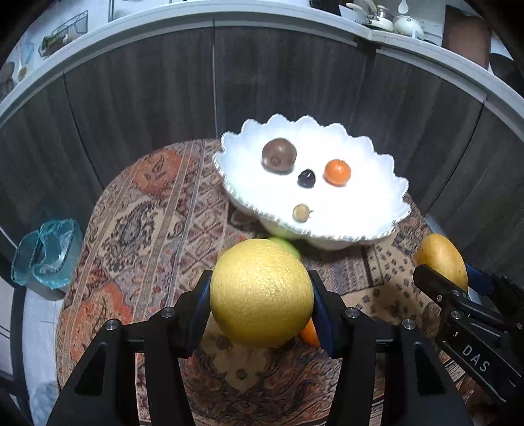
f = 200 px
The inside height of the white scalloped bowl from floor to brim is 6 cm.
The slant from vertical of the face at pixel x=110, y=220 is 90°.
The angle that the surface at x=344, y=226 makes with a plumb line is 79°.
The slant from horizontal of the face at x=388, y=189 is 58°.
